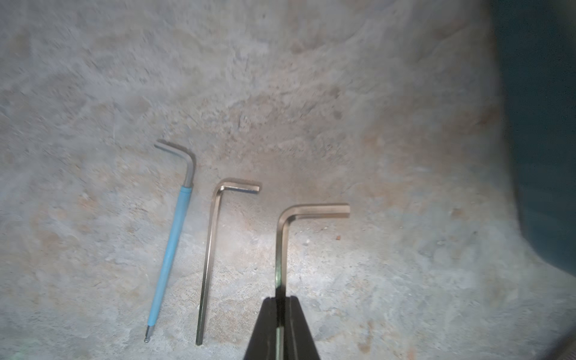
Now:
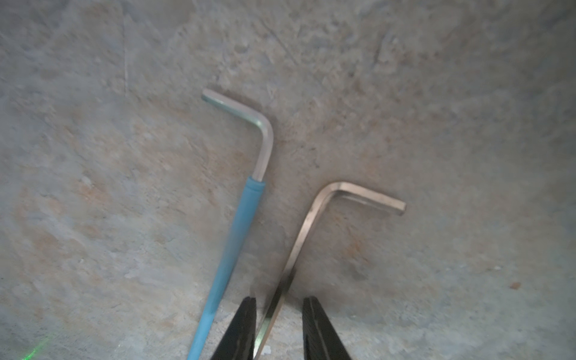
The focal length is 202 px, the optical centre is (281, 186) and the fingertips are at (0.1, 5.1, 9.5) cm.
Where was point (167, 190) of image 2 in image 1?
[136, 197]
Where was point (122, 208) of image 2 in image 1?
[106, 211]
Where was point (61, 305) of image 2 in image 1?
[54, 290]
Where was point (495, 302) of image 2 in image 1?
[332, 250]
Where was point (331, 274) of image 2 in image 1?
[237, 241]
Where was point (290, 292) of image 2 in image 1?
[215, 257]
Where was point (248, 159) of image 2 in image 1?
[182, 176]
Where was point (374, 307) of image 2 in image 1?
[267, 261]
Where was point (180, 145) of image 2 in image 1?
[143, 171]
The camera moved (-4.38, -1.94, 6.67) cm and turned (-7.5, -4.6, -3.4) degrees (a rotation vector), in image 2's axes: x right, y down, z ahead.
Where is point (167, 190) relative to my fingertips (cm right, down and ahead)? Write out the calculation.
Match in image 1: (136, 197)
Lens distortion: small
With the camera's turn undone = (136, 197) rotated by (7.5, 4.6, 3.4) degrees = (159, 163)
Parallax in y = 163 − 190 = -27 px
Pixels from centre = 163 − 186 = -23 px
Depth = (focal length × move down − pixels from centre × move ahead) / parallax = (202 × (-1.94) − (-23) × 6.67) / (-27) = (-391.88 − (-153.41)) / (-27) = -238.47 / (-27) = 8.8 cm
Right of the camera = (x − centre x) × depth / focal length = (167 − 281) × 8.8 / 202 = -5.0 cm
Down from the camera = (y − centre y) × depth / focal length = (190 − 186) × 8.8 / 202 = 0.2 cm
From the fingertips = (right, down, depth) − fingertips = (-5.0, 0.2, 8.8) − (0.1, 5.1, 9.5) = (-5.1, -4.9, -0.7) cm
Between the fingers? no
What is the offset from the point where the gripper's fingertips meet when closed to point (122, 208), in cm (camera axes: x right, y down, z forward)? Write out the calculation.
Match in image 1: (106, 211)
Lens distortion: small, but non-square pixels can throw off triangulation
Estimated depth ≈ 8.8 cm
Right of the camera = (x − centre x) × depth / focal length = (122 − 281) × 8.8 / 202 = -6.9 cm
Down from the camera = (y − centre y) × depth / focal length = (208 − 186) × 8.8 / 202 = 1.0 cm
From the fingertips = (right, down, depth) − fingertips = (-6.9, 1.0, 8.8) − (0.1, 5.1, 9.5) = (-7.0, -4.1, -0.7) cm
Between the fingers? no
